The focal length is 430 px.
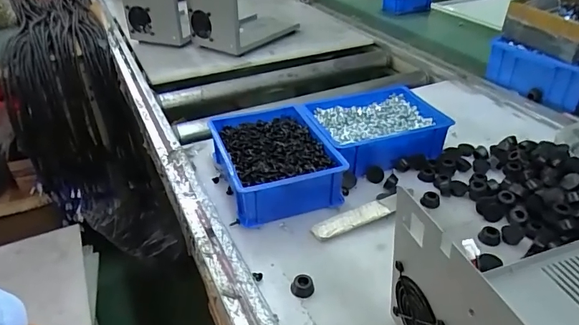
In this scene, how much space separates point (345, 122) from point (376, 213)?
0.632ft

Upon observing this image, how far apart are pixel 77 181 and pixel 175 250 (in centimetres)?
40.8

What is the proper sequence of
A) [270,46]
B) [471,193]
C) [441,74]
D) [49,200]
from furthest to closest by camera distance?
[49,200] → [270,46] → [441,74] → [471,193]

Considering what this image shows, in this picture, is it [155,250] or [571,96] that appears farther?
[155,250]

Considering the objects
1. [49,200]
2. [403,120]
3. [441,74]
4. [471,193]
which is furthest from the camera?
[49,200]

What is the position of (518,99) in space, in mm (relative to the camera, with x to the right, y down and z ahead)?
(444, -121, 826)

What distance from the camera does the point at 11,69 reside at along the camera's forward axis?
3.435 ft

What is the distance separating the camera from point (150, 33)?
1.08 m

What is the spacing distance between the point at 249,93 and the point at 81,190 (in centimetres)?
58.4

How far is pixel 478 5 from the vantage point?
5.071 ft

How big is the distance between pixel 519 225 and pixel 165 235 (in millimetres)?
1145

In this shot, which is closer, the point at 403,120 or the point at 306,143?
the point at 306,143

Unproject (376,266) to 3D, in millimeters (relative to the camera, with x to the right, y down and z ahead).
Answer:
(99, 118, 482)

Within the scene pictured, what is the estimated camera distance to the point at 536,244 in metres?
0.48

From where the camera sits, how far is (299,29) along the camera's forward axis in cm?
118.0

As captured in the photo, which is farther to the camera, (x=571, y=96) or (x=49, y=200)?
(x=49, y=200)

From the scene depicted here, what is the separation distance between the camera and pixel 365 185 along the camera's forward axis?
1.998 ft

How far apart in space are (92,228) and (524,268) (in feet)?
4.30

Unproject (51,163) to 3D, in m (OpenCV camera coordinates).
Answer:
(-0.636, 0.003, 1.140)

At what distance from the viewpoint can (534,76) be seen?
813mm

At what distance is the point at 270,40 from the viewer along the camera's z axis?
3.662 ft

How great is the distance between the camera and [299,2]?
4.800 ft

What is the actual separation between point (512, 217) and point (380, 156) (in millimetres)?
190
